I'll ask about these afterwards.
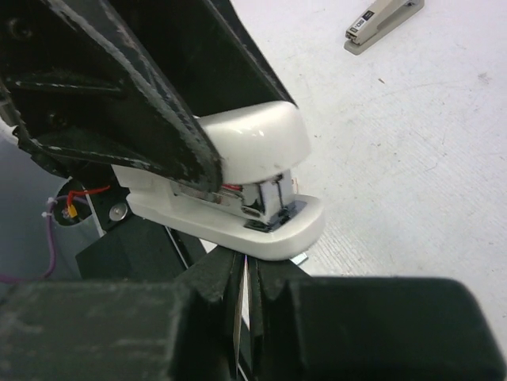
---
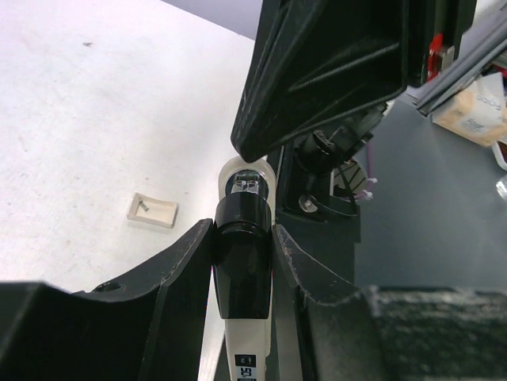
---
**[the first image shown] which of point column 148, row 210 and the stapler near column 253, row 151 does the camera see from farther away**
Point column 148, row 210

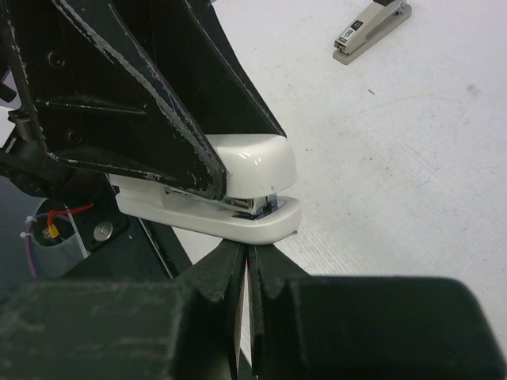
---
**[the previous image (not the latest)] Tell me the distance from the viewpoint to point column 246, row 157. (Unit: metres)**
0.142 m

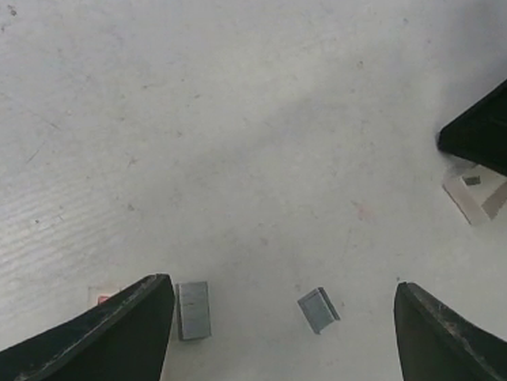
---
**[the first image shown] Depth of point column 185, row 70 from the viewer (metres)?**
0.123 m

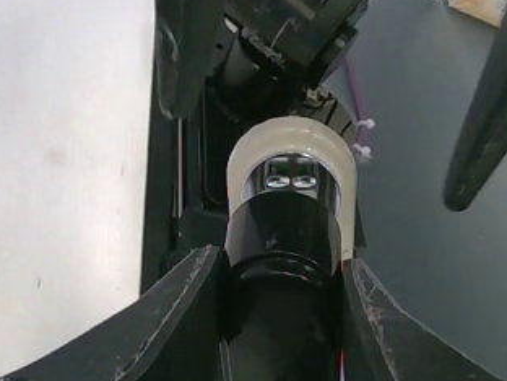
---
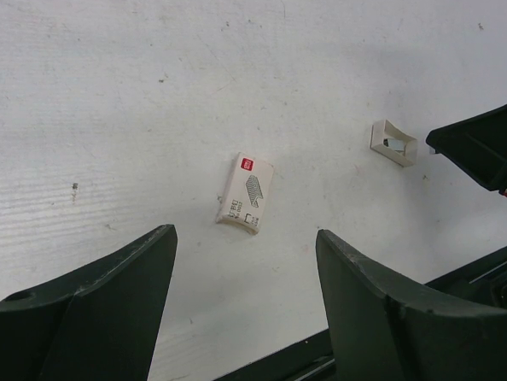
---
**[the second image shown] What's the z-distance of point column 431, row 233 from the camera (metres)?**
0.513 m

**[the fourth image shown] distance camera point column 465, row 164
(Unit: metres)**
0.293 m

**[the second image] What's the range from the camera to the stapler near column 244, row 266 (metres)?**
0.091 m

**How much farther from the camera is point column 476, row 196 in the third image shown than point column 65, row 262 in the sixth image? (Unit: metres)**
0.160 m

